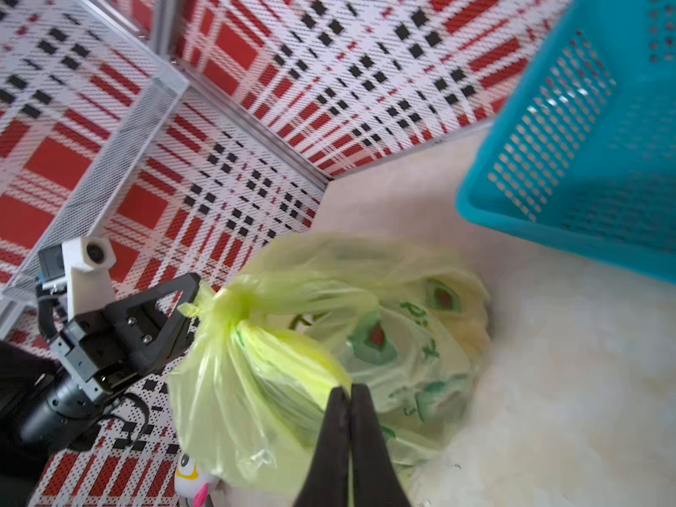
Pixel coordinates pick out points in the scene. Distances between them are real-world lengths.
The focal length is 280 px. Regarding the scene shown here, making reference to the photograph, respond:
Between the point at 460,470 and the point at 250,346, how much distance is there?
254 millimetres

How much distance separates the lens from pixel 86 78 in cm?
56.1

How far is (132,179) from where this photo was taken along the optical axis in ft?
1.983

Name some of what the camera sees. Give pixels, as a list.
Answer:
- plastic bag (418,351)

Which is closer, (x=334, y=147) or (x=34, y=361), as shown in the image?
(x=34, y=361)

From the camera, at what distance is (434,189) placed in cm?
46.4

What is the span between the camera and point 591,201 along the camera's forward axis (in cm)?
27.7

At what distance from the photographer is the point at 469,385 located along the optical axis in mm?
282

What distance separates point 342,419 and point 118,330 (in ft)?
0.903

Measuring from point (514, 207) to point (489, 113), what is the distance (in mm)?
276

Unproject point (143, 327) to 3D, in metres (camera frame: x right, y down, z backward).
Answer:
(-0.179, 0.063, -0.269)

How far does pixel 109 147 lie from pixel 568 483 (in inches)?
30.75

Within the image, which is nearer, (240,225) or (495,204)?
(495,204)

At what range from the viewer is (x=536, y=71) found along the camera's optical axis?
0.891 feet

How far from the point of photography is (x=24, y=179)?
0.517 metres

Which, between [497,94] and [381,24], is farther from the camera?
[497,94]

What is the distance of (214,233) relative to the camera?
0.701 metres

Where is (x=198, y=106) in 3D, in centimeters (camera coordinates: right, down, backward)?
(-32.6, -32.3, -67.5)
